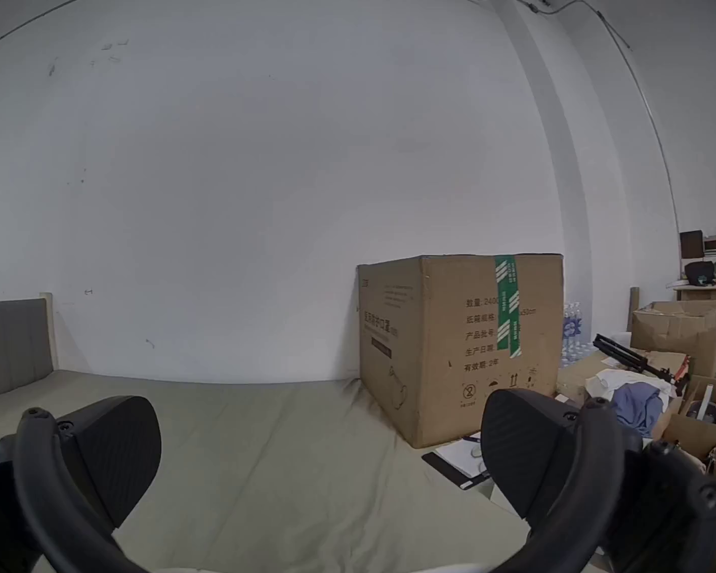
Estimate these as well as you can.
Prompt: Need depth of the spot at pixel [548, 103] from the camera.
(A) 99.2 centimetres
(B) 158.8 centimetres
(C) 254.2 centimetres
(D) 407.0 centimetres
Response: B

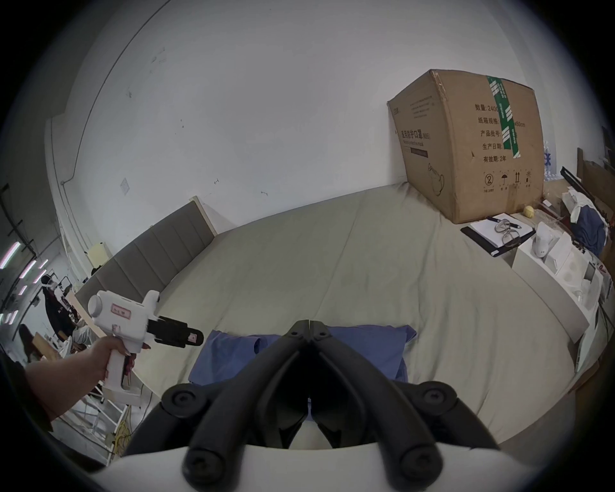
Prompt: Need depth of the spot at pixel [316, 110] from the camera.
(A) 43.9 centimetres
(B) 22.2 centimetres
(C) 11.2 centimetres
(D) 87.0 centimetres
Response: D

